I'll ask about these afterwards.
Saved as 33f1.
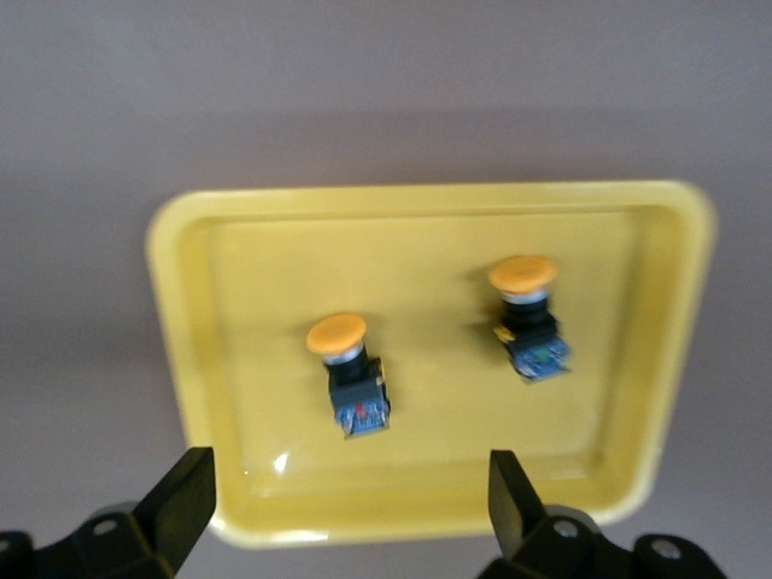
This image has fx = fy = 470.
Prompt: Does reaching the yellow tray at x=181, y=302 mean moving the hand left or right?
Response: Left

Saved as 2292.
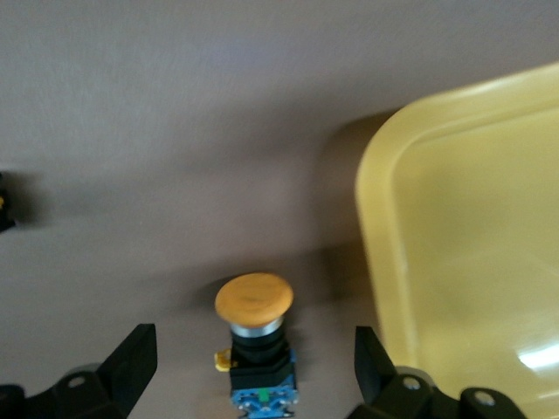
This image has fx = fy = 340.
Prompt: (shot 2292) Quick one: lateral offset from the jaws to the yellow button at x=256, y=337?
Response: Left 0.2cm

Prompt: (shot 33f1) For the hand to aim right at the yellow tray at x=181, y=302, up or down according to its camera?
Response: Up

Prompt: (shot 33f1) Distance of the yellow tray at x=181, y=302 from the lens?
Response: 28.6cm

